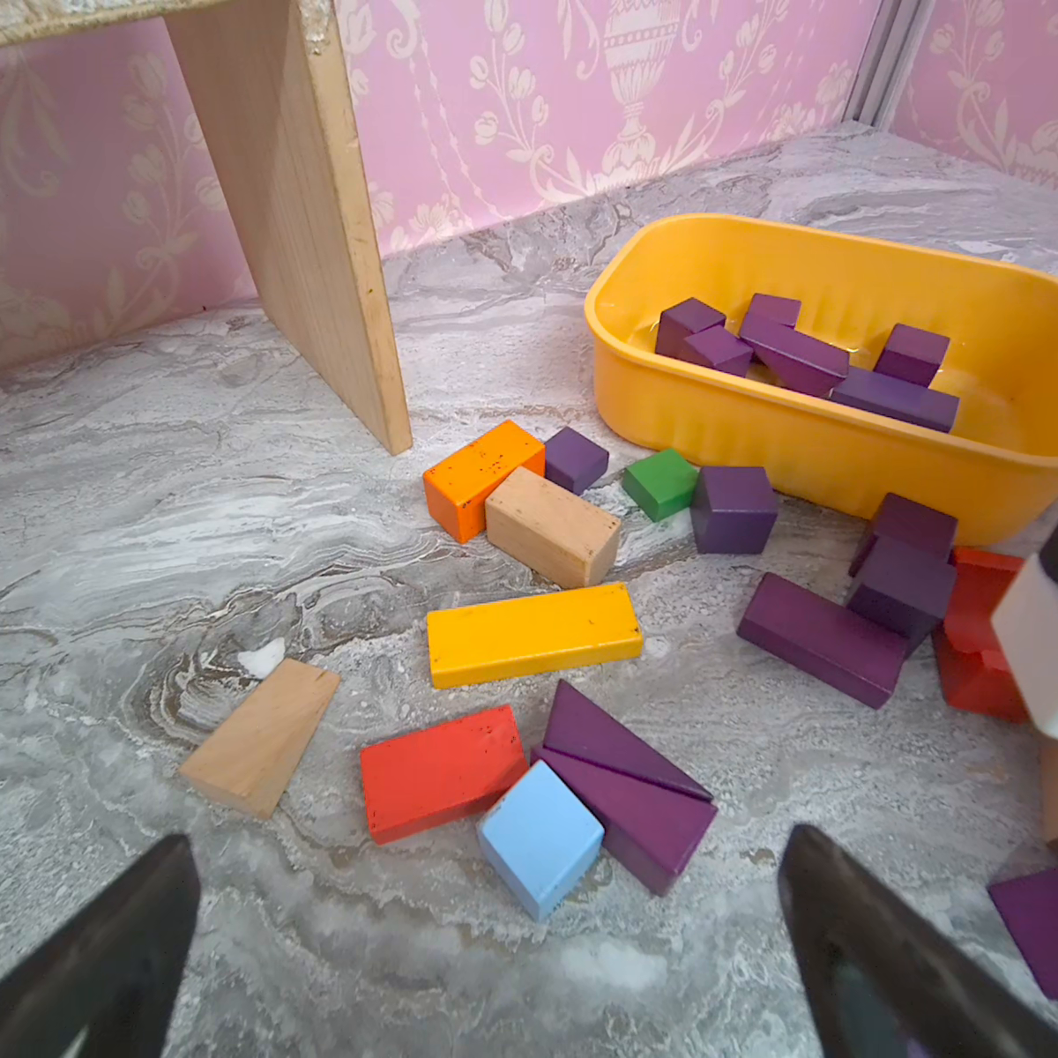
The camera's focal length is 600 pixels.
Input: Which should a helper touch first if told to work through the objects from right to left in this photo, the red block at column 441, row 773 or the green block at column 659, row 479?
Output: the green block
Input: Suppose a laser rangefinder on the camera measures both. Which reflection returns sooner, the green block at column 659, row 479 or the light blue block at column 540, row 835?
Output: the light blue block
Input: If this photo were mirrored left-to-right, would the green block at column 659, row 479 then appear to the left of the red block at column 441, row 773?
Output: yes
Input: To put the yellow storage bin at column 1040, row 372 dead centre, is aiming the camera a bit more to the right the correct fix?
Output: yes
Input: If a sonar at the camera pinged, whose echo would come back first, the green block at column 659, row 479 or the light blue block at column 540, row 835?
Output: the light blue block
